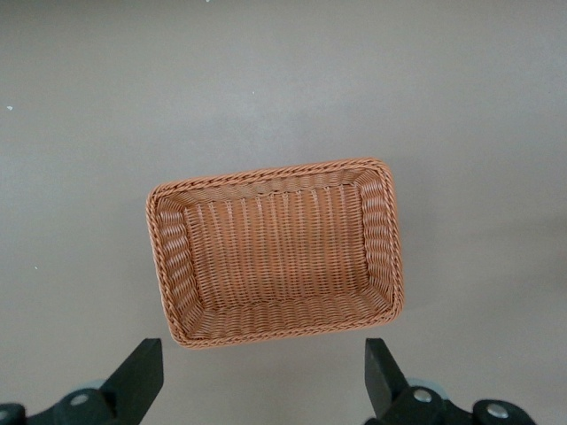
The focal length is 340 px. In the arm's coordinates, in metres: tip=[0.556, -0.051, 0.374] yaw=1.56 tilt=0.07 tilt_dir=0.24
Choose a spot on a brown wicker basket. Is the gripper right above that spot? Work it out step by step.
Brown wicker basket: at (169, 266)
Going straight down, the gripper lands at: (275, 219)
Offset right in the picture ~ -0.151 m
Offset up in the picture ~ -0.057 m
Picture right, in the arm's axes = (cos(yaw), sin(yaw)) = (cos(1.56), sin(1.56)) = (0.011, 1.000)
Picture up, in the arm's axes = (-sin(yaw), cos(yaw)) = (-1.000, 0.011)
Move = offset right * picture right + offset up * picture up = -0.151 * (0.011, 1.000) + (-0.057) * (-1.000, 0.011) = (0.055, -0.152) m
Goal = tip + move = (0.556, -0.051) + (0.055, -0.152) = (0.611, -0.203) m
Distance to move = sqrt(0.055**2 + (-0.152)**2) = 0.162 m
Lined up (within 0.02 m)? 0.162 >= 0.02, so no
